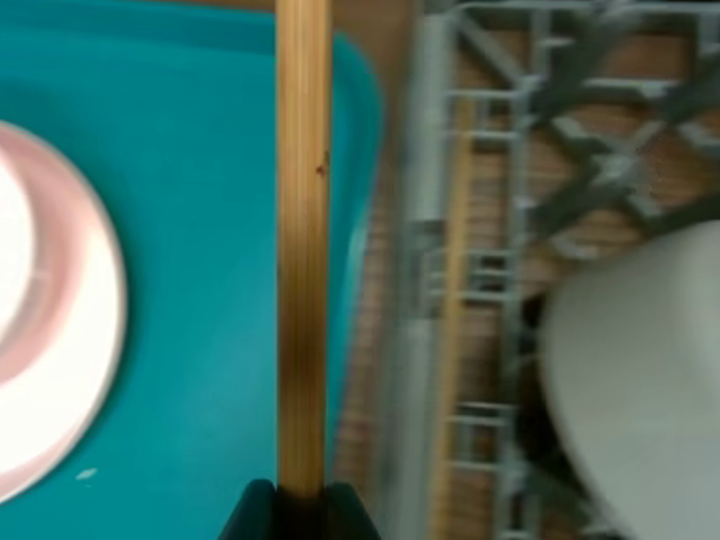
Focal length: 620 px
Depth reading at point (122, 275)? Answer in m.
0.264m
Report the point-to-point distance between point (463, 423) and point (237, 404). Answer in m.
0.100m
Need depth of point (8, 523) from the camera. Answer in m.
0.268m
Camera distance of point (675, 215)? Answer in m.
0.266m
